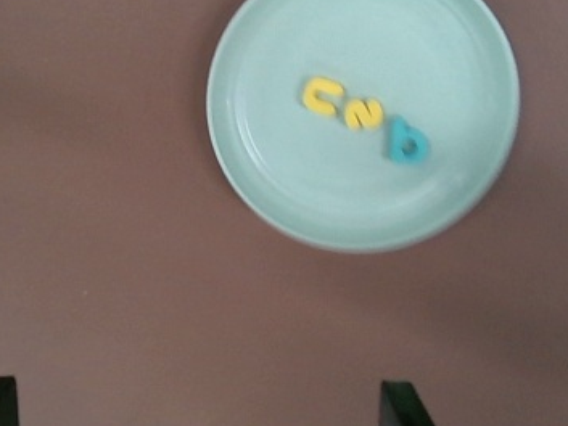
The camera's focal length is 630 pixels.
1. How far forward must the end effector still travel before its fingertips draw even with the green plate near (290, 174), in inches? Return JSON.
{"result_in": 11.2}
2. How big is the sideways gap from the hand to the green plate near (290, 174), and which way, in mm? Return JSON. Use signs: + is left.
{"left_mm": -45}
